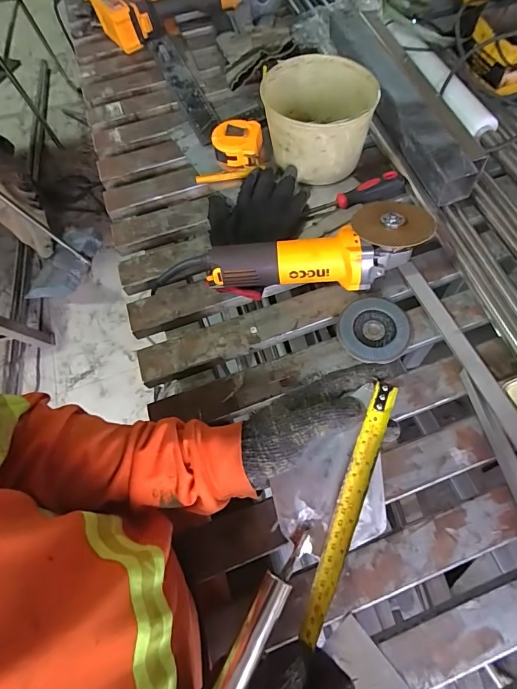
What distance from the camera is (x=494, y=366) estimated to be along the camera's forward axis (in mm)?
475

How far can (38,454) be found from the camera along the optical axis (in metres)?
0.35

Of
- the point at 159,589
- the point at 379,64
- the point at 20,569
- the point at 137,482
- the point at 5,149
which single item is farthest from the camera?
the point at 5,149

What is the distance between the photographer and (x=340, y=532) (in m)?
0.35

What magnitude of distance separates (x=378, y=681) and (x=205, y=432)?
27.4 cm

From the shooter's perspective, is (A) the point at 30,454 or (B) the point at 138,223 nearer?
(A) the point at 30,454

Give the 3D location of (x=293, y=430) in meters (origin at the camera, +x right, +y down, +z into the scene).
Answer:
(0.033, 0.073, 0.344)

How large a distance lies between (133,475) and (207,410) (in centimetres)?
14.5

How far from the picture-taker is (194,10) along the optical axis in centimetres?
82.5

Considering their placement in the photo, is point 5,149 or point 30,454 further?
point 5,149

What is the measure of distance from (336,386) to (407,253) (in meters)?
0.22

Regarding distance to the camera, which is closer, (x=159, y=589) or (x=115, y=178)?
(x=159, y=589)

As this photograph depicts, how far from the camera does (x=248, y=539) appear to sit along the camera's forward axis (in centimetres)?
43.4

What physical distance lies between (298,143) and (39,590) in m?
0.55

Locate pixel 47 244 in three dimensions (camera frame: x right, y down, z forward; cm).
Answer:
(-78.6, -38.8, 153.4)

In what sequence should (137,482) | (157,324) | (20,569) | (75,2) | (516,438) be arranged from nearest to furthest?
(20,569)
(137,482)
(516,438)
(157,324)
(75,2)

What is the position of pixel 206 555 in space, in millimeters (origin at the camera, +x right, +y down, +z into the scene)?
(-51, 220, 436)

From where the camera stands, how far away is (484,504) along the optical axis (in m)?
0.41

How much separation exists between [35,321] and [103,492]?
1.48 meters

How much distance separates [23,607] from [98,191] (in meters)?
1.96

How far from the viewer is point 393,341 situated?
19.27 inches

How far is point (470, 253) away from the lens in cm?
51.8

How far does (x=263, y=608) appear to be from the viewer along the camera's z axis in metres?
0.30
